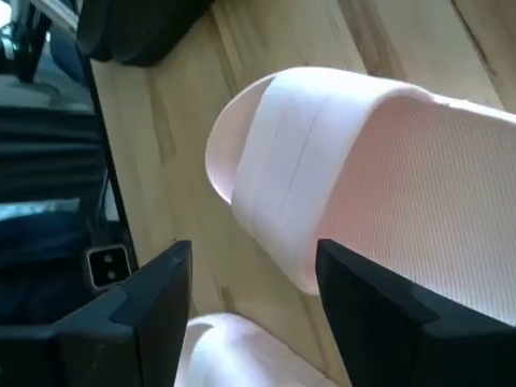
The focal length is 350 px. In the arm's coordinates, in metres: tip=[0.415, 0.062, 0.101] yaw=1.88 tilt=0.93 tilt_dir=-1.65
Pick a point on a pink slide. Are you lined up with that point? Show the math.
Pink slide: pixel (373, 165)
Going straight down, the gripper lands at: (384, 229)
Offset right in the picture ~ -0.002 m
Offset up in the picture ~ 0.029 m
Picture right, in the arm's axes = (cos(yaw), sin(yaw)) = (cos(1.88), sin(1.88)) = (-0.304, 0.953)
Picture up, in the arm's axes = (-sin(yaw), cos(yaw)) = (-0.953, -0.304)
Move = offset right * picture right + offset up * picture up = -0.002 * (-0.304, 0.953) + 0.029 * (-0.953, -0.304) = (-0.027, -0.011) m
Goal = tip + move = (0.415, 0.062) + (-0.027, -0.011) = (0.388, 0.051) m
Distance to move = sqrt((-0.027)**2 + (-0.011)**2) = 0.029 m
Lined up (within 0.02 m)? 0.029 >= 0.02, so no
